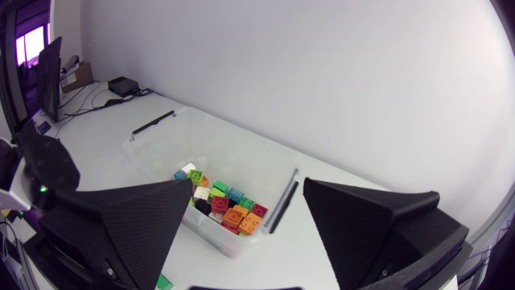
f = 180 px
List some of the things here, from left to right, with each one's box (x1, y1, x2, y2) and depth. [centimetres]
- small black box: [108, 77, 138, 97]; 78.4 cm
- clear plastic bin: [122, 107, 299, 258]; 34.3 cm
- green toy block: [187, 170, 203, 186]; 40.3 cm
- white toy block: [193, 186, 210, 201]; 38.9 cm
- white toy block: [208, 212, 224, 224]; 34.6 cm
- red toy block: [211, 196, 229, 213]; 35.3 cm
- orange toy block: [222, 208, 243, 229]; 32.3 cm
- blue toy block: [227, 188, 244, 203]; 38.9 cm
- orange toy block: [238, 213, 262, 235]; 31.6 cm
- green toy block: [239, 197, 255, 211]; 38.5 cm
- red toy block: [251, 204, 268, 218]; 37.0 cm

